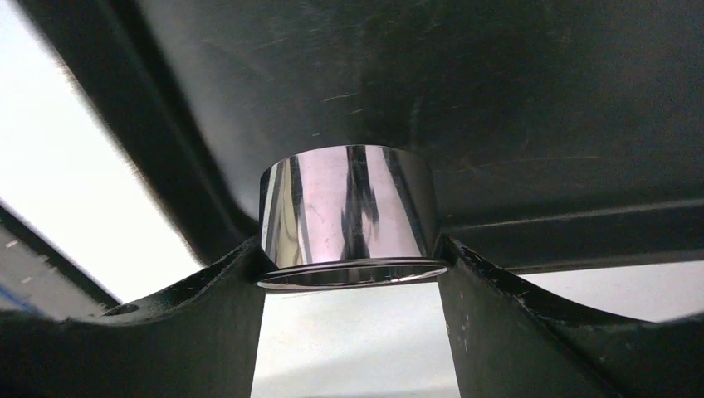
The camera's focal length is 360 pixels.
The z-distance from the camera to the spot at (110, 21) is 0.144 meters.
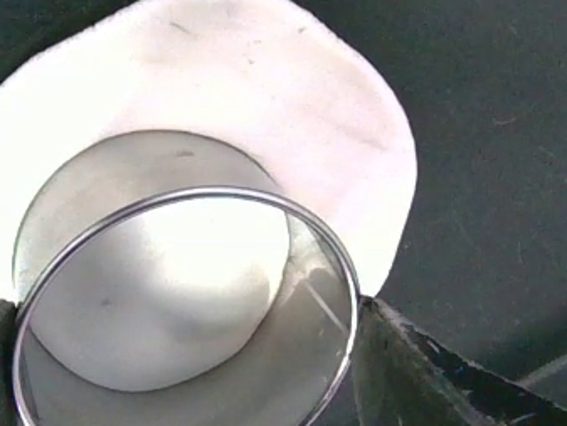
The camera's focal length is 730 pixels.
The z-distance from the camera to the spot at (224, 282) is 0.160 meters.
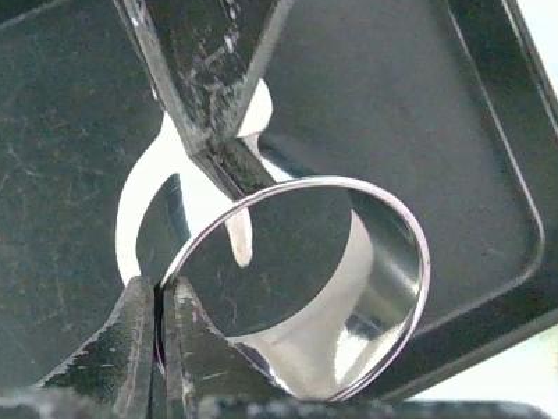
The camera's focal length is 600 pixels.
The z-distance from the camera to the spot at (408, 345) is 0.300 meters.
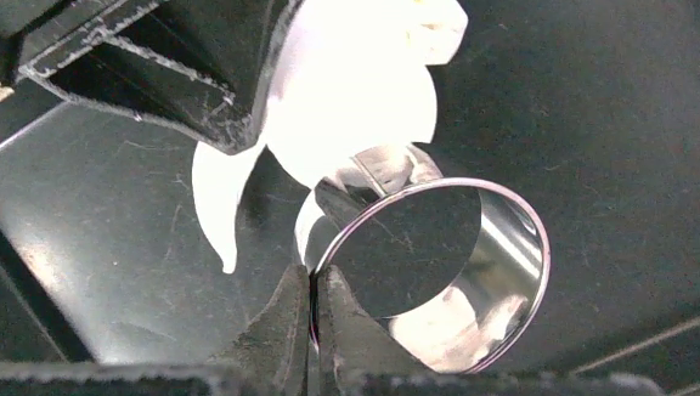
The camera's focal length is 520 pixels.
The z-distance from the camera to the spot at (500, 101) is 0.211 meters.
